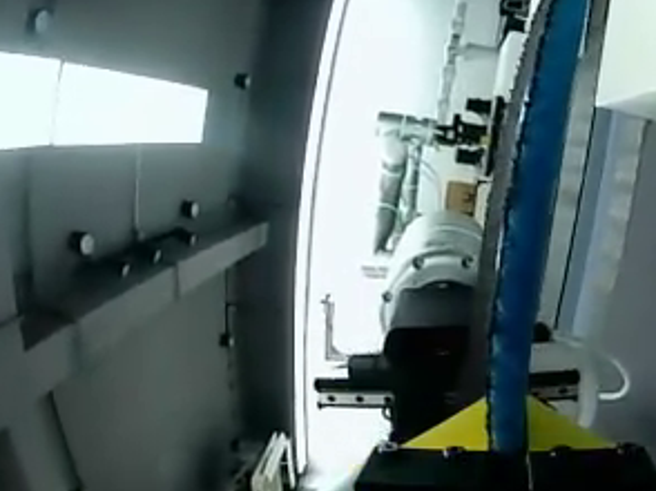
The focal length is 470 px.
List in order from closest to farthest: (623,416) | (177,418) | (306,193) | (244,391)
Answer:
(623,416) → (177,418) → (306,193) → (244,391)

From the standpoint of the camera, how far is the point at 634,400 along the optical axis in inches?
25.42

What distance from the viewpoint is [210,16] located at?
3834mm

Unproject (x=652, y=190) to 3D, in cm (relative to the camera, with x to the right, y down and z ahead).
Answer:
(55.8, -9.7, 67.1)

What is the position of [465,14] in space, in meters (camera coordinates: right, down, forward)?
(1.057, -2.003, 3.586)

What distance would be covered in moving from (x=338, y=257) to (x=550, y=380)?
4.961 meters

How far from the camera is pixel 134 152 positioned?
3.298 m

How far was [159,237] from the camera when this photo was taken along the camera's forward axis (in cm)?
383.5

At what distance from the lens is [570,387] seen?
0.209m

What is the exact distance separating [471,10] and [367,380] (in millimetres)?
4721

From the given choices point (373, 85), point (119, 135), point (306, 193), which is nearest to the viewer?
point (119, 135)

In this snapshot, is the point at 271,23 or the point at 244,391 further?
the point at 244,391

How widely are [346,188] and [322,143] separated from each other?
21.47 inches

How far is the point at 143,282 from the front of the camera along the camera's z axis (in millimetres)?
3018

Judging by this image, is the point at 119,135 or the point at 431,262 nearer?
the point at 431,262

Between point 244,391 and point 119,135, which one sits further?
point 244,391

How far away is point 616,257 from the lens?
2.647 feet

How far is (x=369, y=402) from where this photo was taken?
0.771ft

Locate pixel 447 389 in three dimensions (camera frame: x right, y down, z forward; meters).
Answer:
(0.059, 0.076, 0.234)

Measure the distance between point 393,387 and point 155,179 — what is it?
376.2 centimetres

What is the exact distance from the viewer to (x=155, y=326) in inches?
155.52

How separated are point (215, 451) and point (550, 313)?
15.948ft

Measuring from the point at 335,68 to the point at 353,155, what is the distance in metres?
0.952
